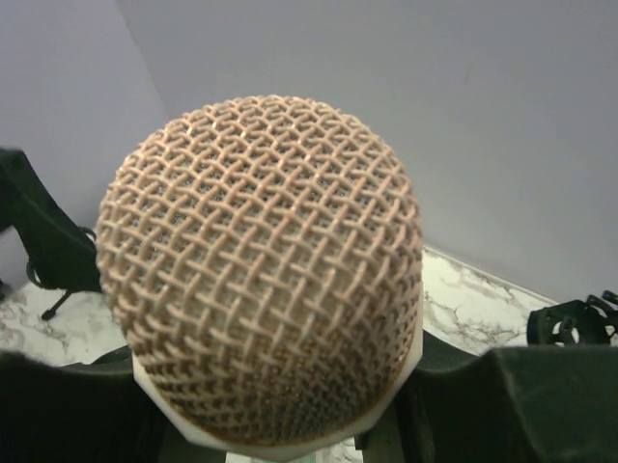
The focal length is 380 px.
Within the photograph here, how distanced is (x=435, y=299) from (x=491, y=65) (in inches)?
14.12

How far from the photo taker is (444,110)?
0.484 meters

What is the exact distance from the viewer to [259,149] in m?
0.069

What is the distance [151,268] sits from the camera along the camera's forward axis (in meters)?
0.061

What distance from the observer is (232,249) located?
62 mm

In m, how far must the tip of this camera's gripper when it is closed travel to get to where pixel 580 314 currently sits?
0.349

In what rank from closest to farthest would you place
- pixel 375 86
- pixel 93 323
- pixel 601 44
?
pixel 601 44, pixel 375 86, pixel 93 323

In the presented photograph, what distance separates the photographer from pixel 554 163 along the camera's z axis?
0.449 m

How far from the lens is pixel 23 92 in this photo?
25.03 inches

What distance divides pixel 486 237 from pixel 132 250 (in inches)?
24.25

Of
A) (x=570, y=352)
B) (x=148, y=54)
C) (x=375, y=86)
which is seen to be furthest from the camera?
(x=148, y=54)

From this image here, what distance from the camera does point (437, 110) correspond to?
0.489 metres

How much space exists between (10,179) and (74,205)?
2.087ft

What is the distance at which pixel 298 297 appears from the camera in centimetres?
5.9

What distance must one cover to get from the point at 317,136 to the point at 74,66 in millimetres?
806

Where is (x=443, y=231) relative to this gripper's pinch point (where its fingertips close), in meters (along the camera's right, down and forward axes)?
(0.231, -0.022, 0.495)

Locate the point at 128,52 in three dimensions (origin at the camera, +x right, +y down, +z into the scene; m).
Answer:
(-0.371, -0.368, 0.761)

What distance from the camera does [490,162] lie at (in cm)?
49.9

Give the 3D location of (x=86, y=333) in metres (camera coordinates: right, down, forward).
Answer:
(-0.385, 0.170, 0.641)

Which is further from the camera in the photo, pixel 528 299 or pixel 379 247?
pixel 528 299

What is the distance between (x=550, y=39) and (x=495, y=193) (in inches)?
8.40

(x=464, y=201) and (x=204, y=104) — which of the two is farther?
(x=204, y=104)

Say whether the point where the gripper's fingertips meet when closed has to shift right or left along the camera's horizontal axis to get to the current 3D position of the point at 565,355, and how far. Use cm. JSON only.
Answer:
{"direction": "right", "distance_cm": 2.9}

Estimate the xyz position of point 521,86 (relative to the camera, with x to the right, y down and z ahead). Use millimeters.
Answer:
(230, -161, 410)

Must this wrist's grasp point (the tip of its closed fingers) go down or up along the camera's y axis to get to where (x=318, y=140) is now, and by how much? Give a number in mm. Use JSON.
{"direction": "up", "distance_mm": 37}

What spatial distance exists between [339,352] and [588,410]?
3.6 cm
